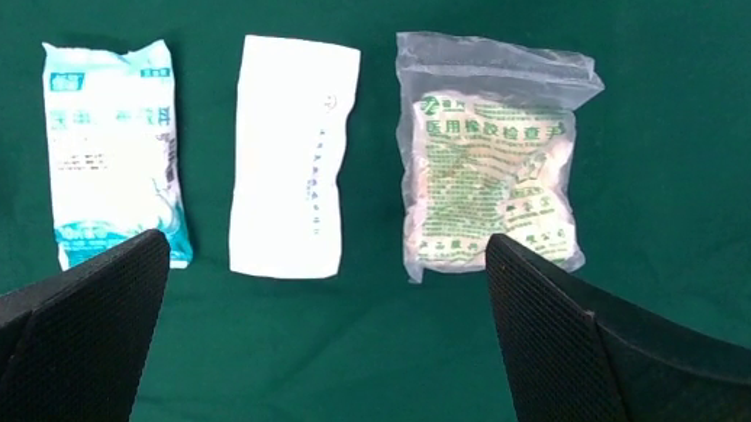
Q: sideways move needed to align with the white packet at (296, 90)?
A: Left: 0.019 m.
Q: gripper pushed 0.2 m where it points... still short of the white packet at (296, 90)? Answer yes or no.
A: No.
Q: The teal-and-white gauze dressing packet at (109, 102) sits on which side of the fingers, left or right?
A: Left.
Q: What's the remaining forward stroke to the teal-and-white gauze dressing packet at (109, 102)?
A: About 0.097 m.
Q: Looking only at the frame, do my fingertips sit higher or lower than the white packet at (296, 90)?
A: Lower.
